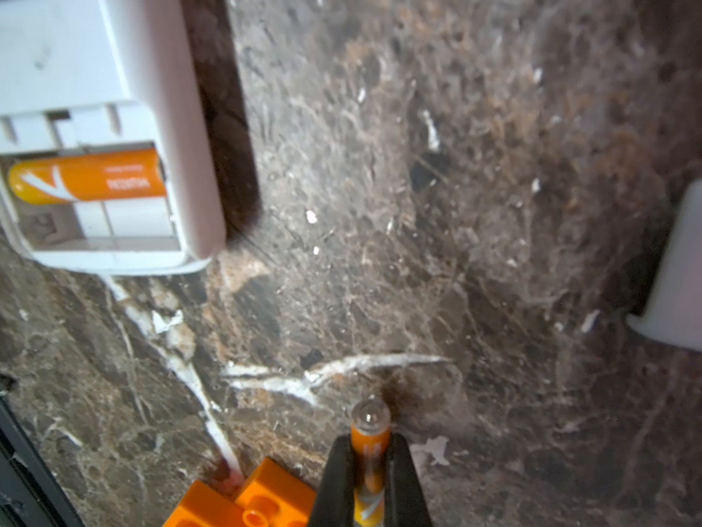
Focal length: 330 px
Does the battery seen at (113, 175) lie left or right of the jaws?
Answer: left
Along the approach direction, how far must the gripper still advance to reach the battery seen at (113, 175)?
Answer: about 1.0 cm
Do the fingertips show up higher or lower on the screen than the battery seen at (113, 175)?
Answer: lower
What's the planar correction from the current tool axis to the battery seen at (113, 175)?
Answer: 5.3 cm to the left, 7.3 cm up
